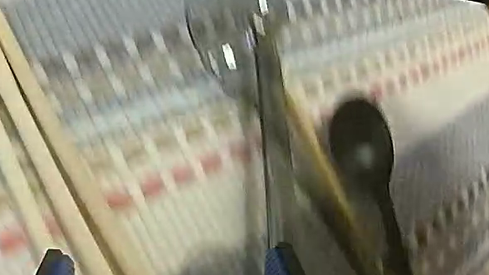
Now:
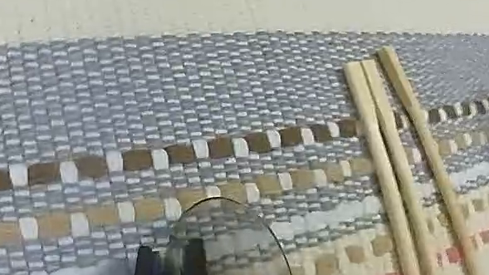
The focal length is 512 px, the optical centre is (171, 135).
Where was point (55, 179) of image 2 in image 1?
out of view
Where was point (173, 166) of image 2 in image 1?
out of view
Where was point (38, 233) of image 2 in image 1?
out of view
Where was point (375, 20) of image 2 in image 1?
out of view
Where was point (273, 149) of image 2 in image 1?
out of view
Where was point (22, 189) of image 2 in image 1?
out of view
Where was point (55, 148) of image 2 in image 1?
out of view
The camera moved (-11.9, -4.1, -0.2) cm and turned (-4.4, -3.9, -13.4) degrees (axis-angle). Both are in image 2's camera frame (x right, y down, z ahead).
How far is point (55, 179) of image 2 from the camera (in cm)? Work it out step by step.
Same point in image 1: out of view, so can't triangulate
Estimated depth ≈ 13.0 cm
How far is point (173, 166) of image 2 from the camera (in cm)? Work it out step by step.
Same point in image 1: out of view, so can't triangulate
Estimated depth ≈ 14.3 cm
